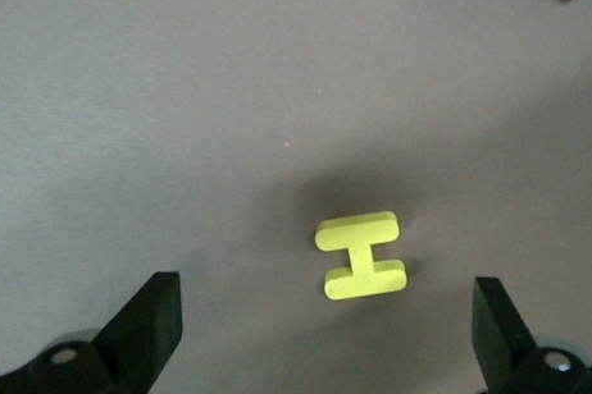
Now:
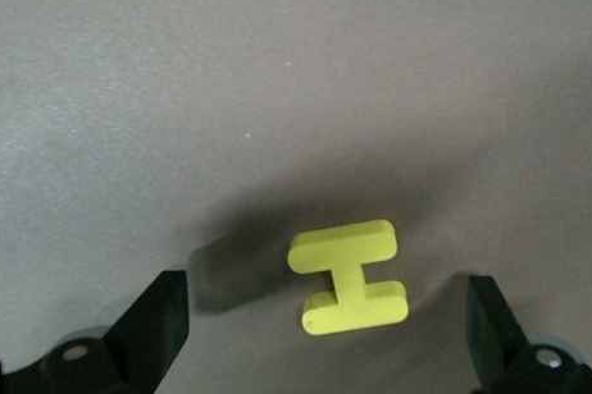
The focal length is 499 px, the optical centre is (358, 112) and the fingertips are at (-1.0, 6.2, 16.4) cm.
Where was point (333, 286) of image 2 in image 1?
[349, 261]
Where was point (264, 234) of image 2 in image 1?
[296, 219]
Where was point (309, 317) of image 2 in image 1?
[330, 286]
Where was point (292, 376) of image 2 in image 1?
[316, 332]
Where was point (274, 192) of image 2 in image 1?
[305, 188]
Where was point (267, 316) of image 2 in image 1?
[297, 282]
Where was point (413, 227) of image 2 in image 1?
[411, 217]
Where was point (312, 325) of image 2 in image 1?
[332, 292]
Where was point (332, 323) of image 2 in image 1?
[348, 290]
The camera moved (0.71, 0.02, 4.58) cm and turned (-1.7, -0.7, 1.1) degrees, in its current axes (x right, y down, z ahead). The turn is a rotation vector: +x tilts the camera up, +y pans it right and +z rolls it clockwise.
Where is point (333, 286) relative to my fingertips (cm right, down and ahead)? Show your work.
Match in image 1: (349, 261)
Lens distortion: small
Without the rotation = (349, 261) rotated by (1.7, 0.7, -1.1) degrees = (358, 245)
Disparity in y = 245 - 286 = -41 px
Pixels from centre = 245 - 112 = 133 px
Depth = (focal length * move down - pixels from centre * move ahead) / disparity = (499 * 0.02 - 133 * 4.58) / (-41) = (9.98 - 609.14) / (-41) = -599.16 / (-41) = 14.6 cm
Right of the camera = (x - centre x) * depth / focal length = (333 - 358) * 14.6 / 499 = -0.7 cm
Down from the camera = (y - centre y) * depth / focal length = (286 - 112) * 14.6 / 499 = 5.1 cm
From the fingertips = (right, down, depth) - fingertips = (-0.7, 5.1, 14.6) - (-1.0, 6.2, 16.4) = (0.3, -1.1, -1.8) cm
Is that point where the fingertips would close? maybe
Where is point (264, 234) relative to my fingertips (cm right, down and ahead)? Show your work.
Match in image 1: (296, 219)
Lens distortion: small
Without the rotation = (296, 219) rotated by (1.7, 0.7, -1.1) degrees = (304, 205)
Disparity in x = 304 - 264 = 40 px
Pixels from centre = 304 - 358 = -54 px
Depth = (focal length * move right - pixels from centre * move ahead) / disparity = (499 * 0.71 - (-54) * 4.58) / 40 = (354.29 - (-247.32)) / 40 = 601.61 / 40 = 15.0 cm
Right of the camera = (x - centre x) * depth / focal length = (264 - 358) * 15.0 / 499 = -2.8 cm
Down from the camera = (y - centre y) * depth / focal length = (234 - 112) * 15.0 / 499 = 3.7 cm
From the fingertips = (right, down, depth) - fingertips = (-2.8, 3.7, 15.0) - (-1.0, 6.2, 16.4) = (-1.8, -2.5, -1.4) cm
Is that point where the fingertips would close? no
